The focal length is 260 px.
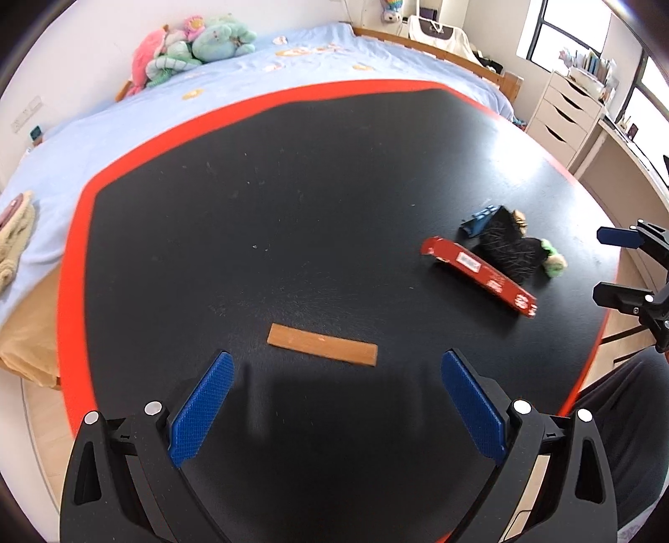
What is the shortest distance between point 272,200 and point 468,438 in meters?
0.217

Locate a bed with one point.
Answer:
(125, 125)

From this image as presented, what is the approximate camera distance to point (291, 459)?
0.111 m

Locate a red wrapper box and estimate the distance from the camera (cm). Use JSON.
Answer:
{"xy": [478, 270], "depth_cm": 15.6}

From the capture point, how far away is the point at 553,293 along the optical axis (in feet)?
0.549

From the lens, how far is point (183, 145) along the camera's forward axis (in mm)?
240

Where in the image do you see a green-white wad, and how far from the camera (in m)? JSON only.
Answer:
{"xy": [554, 260], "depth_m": 0.164}

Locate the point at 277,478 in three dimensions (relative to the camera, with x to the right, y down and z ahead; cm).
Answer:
(-3.2, 10.3, 10.5)

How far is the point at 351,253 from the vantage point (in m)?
0.173

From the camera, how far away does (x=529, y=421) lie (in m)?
0.056

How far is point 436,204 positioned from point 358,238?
82 millimetres

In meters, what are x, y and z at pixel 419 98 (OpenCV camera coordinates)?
(0.137, -0.310, 0.335)

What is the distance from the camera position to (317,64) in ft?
1.990

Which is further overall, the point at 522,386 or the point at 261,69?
the point at 261,69

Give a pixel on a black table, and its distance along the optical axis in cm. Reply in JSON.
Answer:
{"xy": [292, 201], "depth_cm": 19.4}

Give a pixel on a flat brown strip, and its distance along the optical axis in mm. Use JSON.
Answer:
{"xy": [322, 346], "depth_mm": 138}

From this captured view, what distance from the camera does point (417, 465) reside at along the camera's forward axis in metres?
0.111

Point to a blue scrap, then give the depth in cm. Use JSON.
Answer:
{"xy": [478, 219], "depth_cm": 17.4}

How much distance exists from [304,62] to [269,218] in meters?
0.825

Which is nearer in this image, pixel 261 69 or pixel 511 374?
pixel 511 374

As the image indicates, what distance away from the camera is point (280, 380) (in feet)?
0.430

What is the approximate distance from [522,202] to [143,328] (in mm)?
366

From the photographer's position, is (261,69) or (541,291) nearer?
(541,291)
